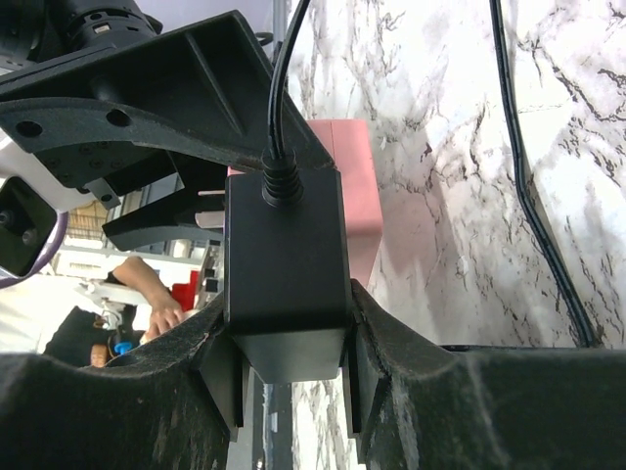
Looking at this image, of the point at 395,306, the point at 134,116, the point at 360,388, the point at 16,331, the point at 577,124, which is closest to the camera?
the point at 360,388

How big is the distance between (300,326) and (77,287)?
4.251 ft

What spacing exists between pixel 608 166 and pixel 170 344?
0.397 feet

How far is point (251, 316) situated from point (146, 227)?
150 mm

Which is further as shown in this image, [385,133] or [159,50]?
[385,133]

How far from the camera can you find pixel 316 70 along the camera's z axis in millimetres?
372

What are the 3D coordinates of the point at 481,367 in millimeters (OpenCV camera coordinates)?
(14, 11, 33)

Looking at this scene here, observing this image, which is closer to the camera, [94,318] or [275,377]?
[275,377]

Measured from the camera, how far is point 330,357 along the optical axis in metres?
0.11

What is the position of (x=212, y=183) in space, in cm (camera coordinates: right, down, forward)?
(-6.0, -3.1, 22.2)

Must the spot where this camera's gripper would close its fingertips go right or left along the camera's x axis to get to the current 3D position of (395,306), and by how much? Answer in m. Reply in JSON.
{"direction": "right", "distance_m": 0.046}

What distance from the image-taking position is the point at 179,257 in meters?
2.30

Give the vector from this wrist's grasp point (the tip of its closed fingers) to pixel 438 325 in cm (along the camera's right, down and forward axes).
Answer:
(5.7, 1.7, 1.1)

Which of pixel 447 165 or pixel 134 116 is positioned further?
pixel 447 165

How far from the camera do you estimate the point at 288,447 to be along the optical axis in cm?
30.9

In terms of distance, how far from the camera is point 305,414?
284 mm

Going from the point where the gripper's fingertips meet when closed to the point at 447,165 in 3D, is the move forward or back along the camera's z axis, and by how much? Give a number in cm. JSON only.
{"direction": "forward", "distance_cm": 1.8}

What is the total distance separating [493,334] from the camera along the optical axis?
0.13 metres

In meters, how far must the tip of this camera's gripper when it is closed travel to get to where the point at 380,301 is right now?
0.07

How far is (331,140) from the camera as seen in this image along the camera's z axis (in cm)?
15.4

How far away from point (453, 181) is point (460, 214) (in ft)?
0.05

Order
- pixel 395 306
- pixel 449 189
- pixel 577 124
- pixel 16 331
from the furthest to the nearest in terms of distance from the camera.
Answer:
pixel 16 331 > pixel 395 306 > pixel 449 189 > pixel 577 124

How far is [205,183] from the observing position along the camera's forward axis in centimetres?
22.3

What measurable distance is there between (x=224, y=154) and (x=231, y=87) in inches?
1.27

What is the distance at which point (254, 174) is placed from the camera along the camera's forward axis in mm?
103

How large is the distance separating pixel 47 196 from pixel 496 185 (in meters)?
0.22

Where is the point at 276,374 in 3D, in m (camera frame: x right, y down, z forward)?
(-0.013, 0.045, 0.126)
